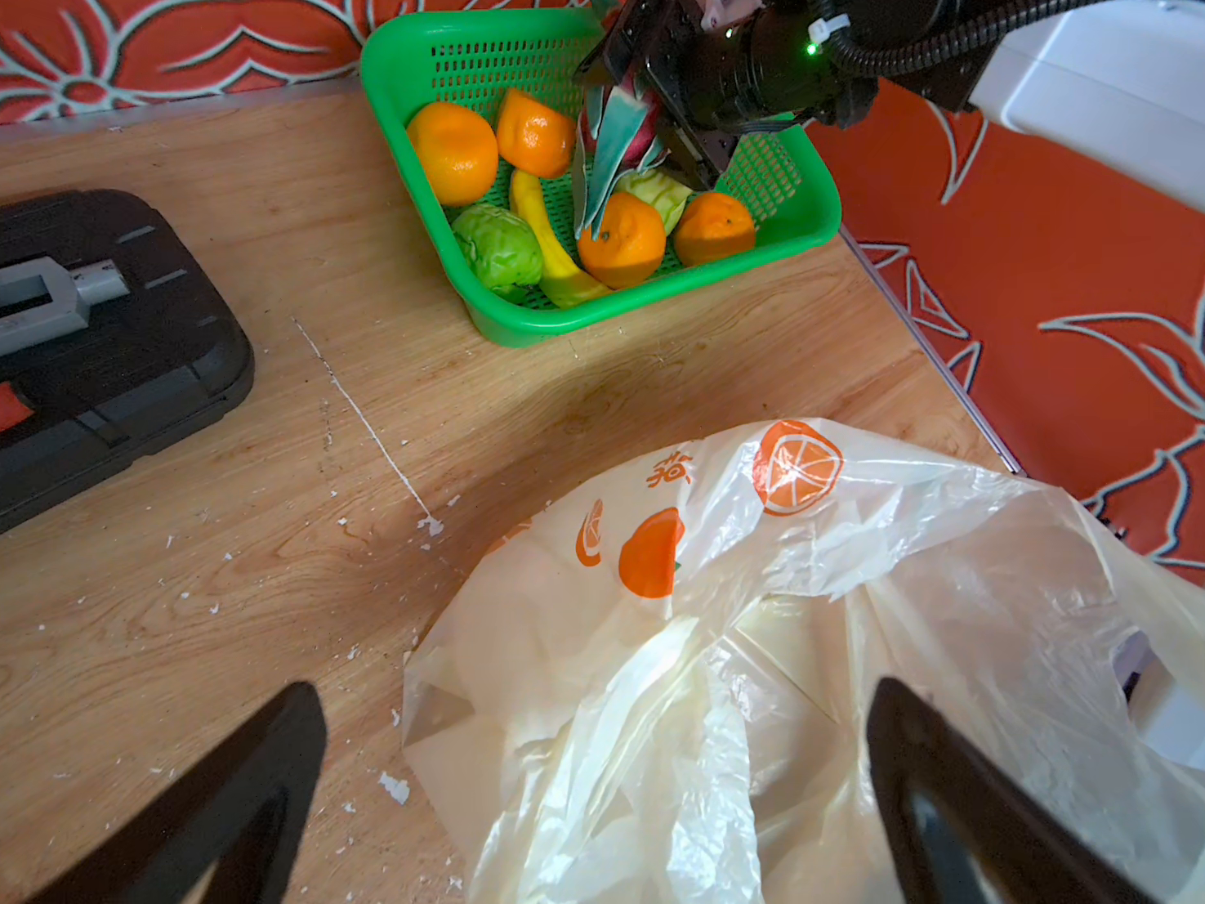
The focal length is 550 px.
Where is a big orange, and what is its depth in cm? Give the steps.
Pixel: (619, 258)
Edge pixels: (596, 278), (654, 209)
Apparent size = √((654 - 596)² + (278 - 209)²) = 90 px
Physical size ≈ 7.1 cm
Depth = focal length × physical size / apparent size = 550 × 7.1 / 90 = 43.4 cm
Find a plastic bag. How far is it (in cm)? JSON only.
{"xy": [653, 660], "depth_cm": 22.5}
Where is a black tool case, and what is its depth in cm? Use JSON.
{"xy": [135, 381], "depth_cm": 29.1}
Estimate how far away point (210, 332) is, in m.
0.31
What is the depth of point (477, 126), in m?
0.45
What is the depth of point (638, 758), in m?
0.22
